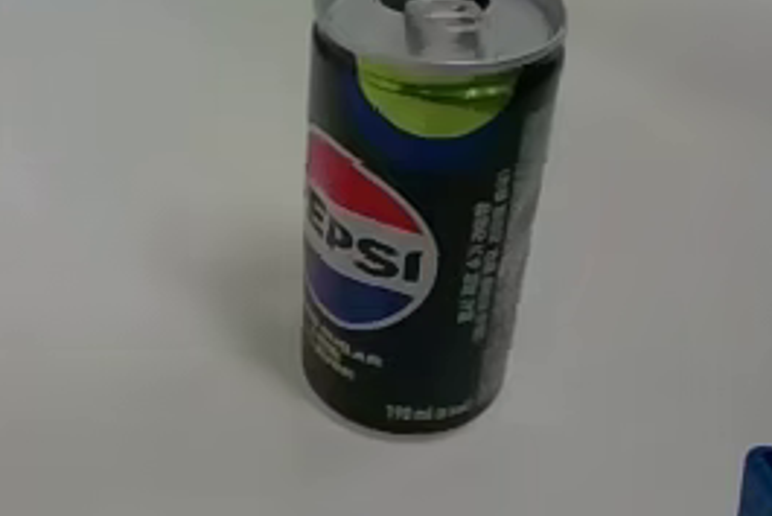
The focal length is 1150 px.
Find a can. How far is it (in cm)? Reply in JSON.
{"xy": [429, 109], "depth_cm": 22.2}
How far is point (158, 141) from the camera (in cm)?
37.8
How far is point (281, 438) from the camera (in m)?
0.272
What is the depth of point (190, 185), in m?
0.358
